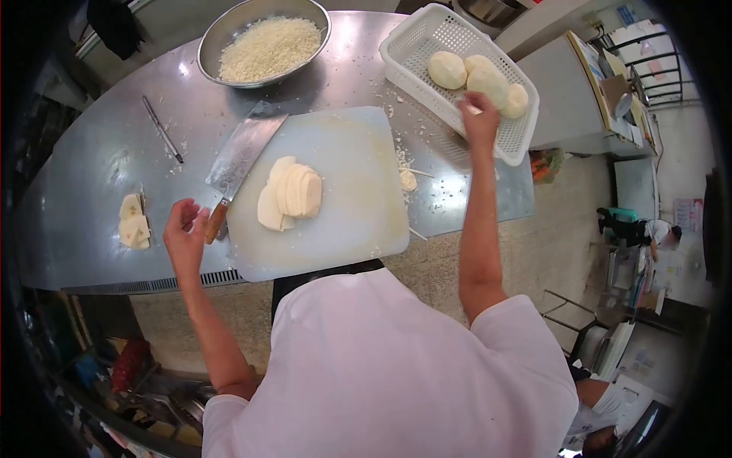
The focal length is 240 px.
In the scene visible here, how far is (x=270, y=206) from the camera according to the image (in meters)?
0.437

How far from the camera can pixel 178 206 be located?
0.942ft

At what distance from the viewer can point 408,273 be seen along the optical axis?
158.3 cm

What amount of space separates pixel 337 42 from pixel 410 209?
49.8 cm

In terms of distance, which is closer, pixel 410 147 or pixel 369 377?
pixel 369 377

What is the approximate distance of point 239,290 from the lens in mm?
1334

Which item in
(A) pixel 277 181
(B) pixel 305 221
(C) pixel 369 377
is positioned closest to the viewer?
(C) pixel 369 377

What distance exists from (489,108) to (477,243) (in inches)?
9.37

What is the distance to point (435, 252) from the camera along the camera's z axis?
1591 millimetres

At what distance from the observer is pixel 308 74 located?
0.480 metres

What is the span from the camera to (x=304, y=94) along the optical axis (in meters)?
0.480

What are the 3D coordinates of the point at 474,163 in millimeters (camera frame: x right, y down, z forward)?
(186, -112, 359)

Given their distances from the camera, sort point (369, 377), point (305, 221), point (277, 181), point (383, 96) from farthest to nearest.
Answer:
point (383, 96)
point (305, 221)
point (277, 181)
point (369, 377)

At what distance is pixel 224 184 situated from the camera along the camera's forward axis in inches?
16.75

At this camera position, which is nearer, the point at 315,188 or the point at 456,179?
the point at 315,188

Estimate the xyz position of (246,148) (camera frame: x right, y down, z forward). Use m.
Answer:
(-0.254, -0.170, 0.432)

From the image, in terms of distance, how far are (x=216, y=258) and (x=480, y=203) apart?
22.25 inches

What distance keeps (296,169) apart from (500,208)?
55.9 cm

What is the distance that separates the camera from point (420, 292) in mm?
1620

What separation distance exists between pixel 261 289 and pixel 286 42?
1.416 metres

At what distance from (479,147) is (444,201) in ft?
0.770

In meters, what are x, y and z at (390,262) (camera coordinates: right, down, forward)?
(0.160, 0.218, 1.478)

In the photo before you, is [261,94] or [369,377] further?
[261,94]
